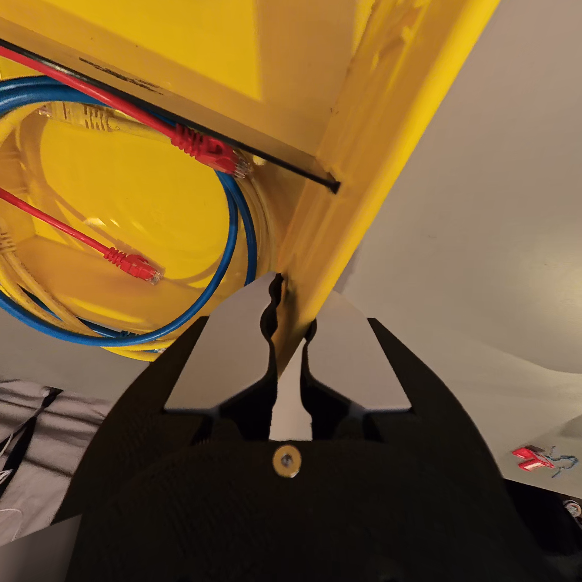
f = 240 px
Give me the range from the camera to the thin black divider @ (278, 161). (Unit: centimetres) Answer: 9.3 centimetres
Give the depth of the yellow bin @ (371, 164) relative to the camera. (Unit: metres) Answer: 0.074 metres
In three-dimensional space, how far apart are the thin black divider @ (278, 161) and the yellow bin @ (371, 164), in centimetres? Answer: 3.6 centimetres
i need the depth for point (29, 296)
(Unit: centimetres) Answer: 17.0 centimetres
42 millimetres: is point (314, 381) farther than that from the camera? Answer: yes
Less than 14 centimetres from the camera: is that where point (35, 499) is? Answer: no
